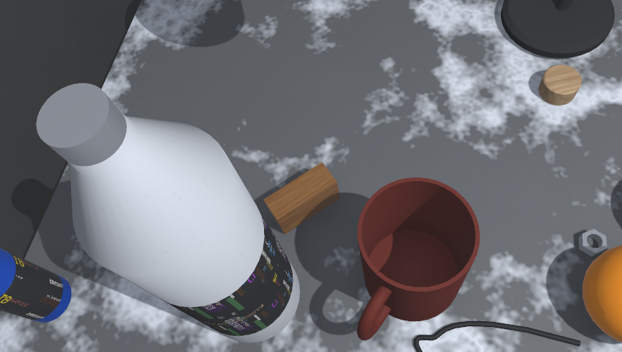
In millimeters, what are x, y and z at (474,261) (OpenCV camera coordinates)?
(147, 76, 474)

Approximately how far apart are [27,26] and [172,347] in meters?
0.37

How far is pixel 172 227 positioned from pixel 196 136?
5.2cm

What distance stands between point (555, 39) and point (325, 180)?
28.3cm

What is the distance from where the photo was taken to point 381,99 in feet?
1.83

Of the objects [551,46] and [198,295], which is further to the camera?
[551,46]

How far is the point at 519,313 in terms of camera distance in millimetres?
450

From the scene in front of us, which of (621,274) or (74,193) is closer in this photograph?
(74,193)

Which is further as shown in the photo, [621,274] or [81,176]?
[621,274]

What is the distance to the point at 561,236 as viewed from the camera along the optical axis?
1.552ft

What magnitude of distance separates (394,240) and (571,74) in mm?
240

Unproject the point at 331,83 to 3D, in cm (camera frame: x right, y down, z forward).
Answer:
(2.3, -10.1, 57.6)

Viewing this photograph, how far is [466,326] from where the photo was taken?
44.8 centimetres

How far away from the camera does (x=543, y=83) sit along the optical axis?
20.46 inches

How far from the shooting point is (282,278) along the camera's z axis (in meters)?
0.40

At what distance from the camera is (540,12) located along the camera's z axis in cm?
55.8

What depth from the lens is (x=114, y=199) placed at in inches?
9.14

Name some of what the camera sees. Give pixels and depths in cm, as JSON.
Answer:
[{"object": "block", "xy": [303, 198], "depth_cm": 47.9}, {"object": "cylinder", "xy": [560, 84], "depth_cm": 51.4}, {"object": "bottle", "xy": [170, 215], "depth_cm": 24.6}, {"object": "nut", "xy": [595, 236], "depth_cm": 46.3}]
